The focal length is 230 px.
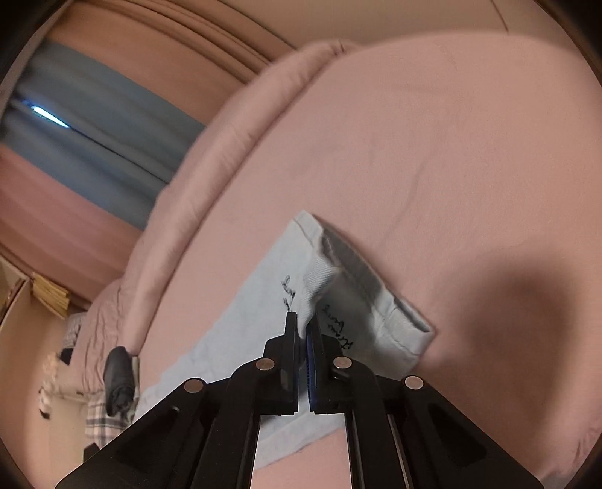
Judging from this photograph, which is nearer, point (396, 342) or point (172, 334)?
point (396, 342)

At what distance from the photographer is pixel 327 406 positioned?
0.217 ft

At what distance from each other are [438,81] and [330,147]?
0.151 meters

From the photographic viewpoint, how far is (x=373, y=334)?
0.124 m

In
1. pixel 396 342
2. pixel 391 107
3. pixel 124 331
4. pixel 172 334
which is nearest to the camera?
pixel 396 342

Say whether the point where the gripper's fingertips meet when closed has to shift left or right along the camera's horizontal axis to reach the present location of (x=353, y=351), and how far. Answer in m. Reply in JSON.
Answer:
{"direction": "right", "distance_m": 0.031}

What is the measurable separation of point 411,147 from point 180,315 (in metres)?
0.410

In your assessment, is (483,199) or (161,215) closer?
(483,199)

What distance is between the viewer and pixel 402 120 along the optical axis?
0.179m

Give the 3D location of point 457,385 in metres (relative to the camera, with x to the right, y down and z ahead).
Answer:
(0.078, 0.063, 0.081)

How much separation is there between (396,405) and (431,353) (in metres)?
0.049

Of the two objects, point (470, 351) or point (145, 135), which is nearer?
point (470, 351)

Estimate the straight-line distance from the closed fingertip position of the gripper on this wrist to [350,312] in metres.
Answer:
0.030

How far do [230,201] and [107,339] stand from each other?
2.859 ft

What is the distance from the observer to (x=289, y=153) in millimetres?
310

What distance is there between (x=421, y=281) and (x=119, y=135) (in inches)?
48.38

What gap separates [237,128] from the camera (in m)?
0.412

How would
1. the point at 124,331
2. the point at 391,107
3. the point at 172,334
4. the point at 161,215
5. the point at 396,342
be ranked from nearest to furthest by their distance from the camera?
the point at 396,342, the point at 391,107, the point at 172,334, the point at 124,331, the point at 161,215

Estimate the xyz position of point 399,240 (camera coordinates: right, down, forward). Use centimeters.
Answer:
(6.4, -1.0, 14.0)

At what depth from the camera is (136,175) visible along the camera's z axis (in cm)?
85.5

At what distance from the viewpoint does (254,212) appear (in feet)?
0.990

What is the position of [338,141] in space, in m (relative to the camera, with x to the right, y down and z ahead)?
(0.045, -0.130, 0.237)

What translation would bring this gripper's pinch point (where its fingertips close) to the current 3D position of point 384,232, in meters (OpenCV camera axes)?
(0.057, -0.053, 0.022)

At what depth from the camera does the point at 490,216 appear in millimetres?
97

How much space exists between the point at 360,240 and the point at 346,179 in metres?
0.071

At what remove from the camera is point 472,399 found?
73 mm

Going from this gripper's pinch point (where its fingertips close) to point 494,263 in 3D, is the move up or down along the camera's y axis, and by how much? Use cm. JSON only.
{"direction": "up", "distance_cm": 3.3}
